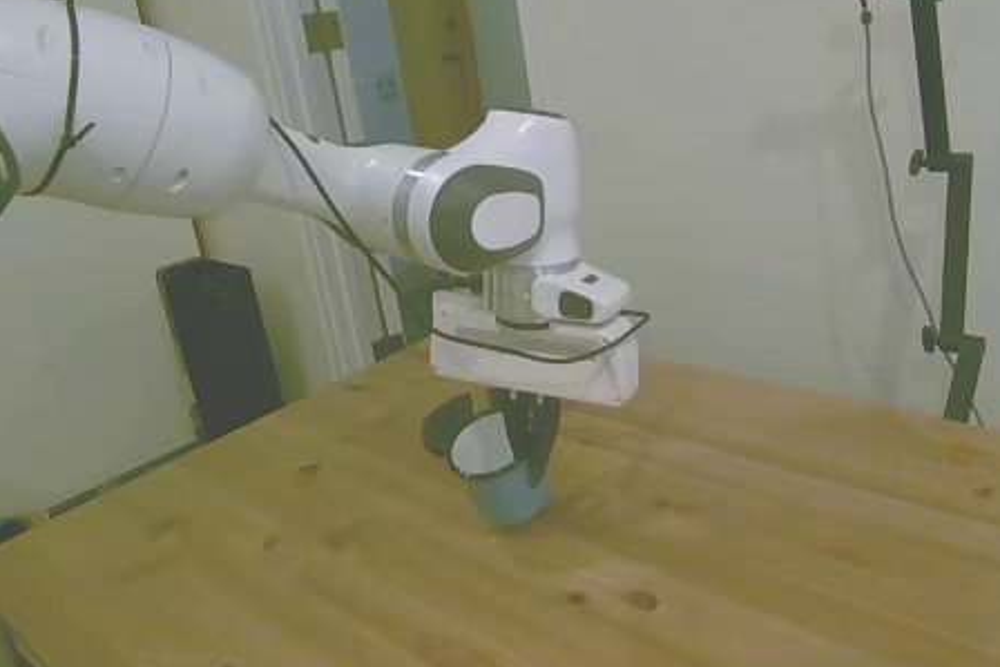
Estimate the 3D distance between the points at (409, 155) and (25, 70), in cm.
31.8
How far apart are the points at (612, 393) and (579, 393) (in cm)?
3.3
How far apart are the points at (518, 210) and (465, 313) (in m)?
0.16
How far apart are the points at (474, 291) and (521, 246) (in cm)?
13.2
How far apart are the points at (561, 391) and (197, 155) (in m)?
0.39
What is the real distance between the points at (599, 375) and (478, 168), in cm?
21.6
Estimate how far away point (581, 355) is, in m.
0.77
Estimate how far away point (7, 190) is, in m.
0.41
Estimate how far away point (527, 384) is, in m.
0.80
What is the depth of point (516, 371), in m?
0.80
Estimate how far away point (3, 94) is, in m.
0.43
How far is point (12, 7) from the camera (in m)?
0.44
